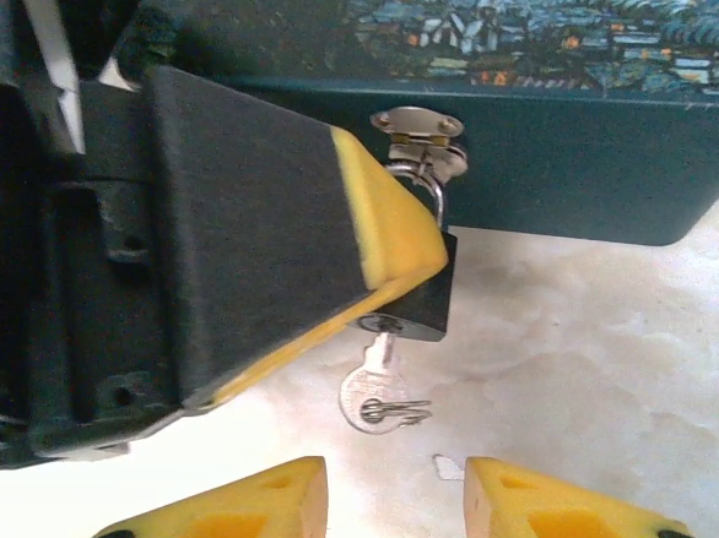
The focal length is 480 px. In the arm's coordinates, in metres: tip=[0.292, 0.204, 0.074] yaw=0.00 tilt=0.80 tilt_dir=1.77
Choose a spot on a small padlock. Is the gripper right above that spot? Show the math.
Small padlock: pixel (436, 300)
Spot straight below the gripper: (435, 474)
Error right in the image ≈ 0.008 m
Error up in the image ≈ 0.043 m
Image right, in the arm's axes = (cos(yaw), sin(yaw)) = (cos(0.00), sin(0.00)) = (1.000, 0.000)
Image up, in the arm's axes = (-sin(yaw), cos(yaw)) = (0.000, 1.000)
Move = error right × image right + error up × image up = 0.008 × (1.000, 0.000) + 0.043 × (0.000, 1.000) = (0.008, 0.043) m
New position = tip + move = (0.292, 0.204) + (0.008, 0.043) = (0.300, 0.247) m
Length of the move = √(0.008² + 0.043²) = 0.044 m
Lined up (within 0.02 m)? 0.044 ≥ 0.02, so no
